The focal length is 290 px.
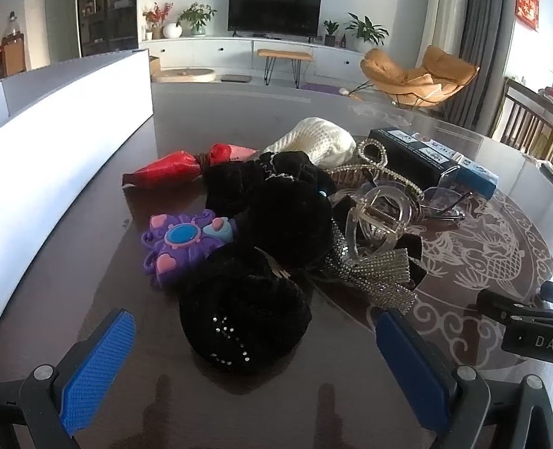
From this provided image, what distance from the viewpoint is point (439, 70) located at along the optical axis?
1.864 m

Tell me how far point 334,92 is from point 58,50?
3.903m

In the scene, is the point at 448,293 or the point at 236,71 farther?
the point at 236,71

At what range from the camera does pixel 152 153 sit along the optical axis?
0.968ft

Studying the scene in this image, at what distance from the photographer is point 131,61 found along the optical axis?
0.910 ft

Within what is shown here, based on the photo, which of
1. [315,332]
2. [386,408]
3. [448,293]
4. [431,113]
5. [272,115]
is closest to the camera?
[386,408]

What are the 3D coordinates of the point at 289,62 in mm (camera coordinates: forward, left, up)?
(2457, -148, 1555)

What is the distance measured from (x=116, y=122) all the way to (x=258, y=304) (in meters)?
0.277

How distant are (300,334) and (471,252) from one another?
0.200 metres

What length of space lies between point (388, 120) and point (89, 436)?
56.7 centimetres

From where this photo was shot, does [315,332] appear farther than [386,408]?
Yes

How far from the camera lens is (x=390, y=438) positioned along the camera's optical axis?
11.3 centimetres

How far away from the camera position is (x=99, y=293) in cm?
15.8

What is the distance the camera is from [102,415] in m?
0.104

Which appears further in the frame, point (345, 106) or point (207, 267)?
point (345, 106)

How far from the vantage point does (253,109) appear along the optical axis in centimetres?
42.1

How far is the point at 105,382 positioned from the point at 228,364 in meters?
0.057

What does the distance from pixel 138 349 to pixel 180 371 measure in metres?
0.028

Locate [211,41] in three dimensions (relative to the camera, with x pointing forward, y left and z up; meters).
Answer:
(2.385, 0.608, 1.820)

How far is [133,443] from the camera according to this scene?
0.320ft

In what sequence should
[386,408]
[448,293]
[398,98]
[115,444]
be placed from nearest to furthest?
[115,444] → [386,408] → [448,293] → [398,98]

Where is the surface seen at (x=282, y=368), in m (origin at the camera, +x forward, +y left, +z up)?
(0.142, -0.004, -0.077)

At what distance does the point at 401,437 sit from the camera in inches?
4.43
